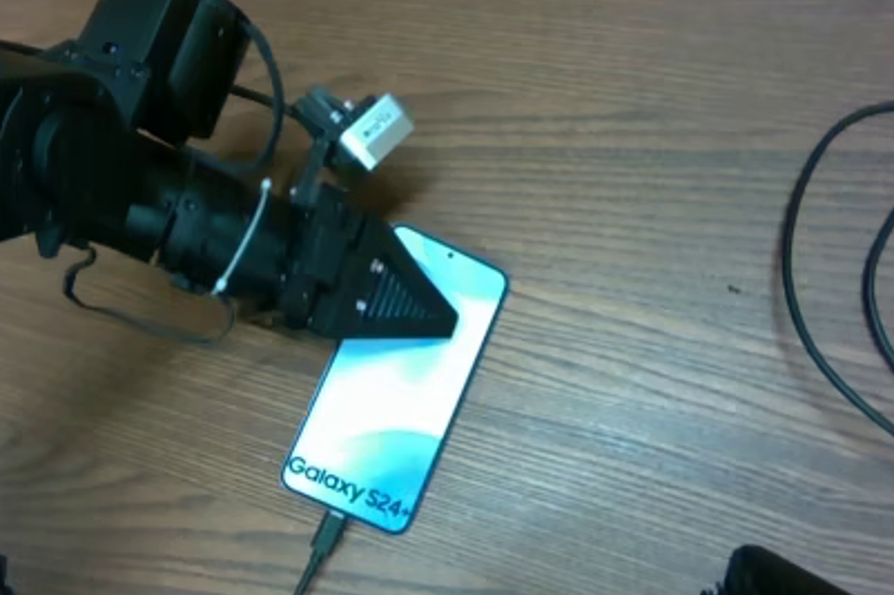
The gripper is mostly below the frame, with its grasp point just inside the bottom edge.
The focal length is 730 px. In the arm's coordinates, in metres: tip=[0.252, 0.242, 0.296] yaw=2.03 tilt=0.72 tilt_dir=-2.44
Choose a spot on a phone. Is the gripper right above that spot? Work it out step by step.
Phone: at (371, 437)
Going straight down, the gripper lands at: (493, 529)
Offset right in the image ≈ -0.066 m
Offset up in the image ≈ 0.049 m
Image right, in the arm's axes = (cos(yaw), sin(yaw)) = (cos(2.03), sin(2.03)) = (-0.443, 0.896)
Image up, in the arm's axes = (-sin(yaw), cos(yaw)) = (-0.896, -0.443)
Move = offset right * image right + offset up * image up = -0.066 * (-0.443, 0.896) + 0.049 * (-0.896, -0.443) = (-0.015, -0.081) m
Goal = tip + move = (0.252, 0.242) + (-0.015, -0.081) = (0.237, 0.161) m
Length of the move = sqrt((-0.015)^2 + (-0.081)^2) = 0.082 m
Lined up (within 0.02 m)? 0.082 >= 0.02, so no
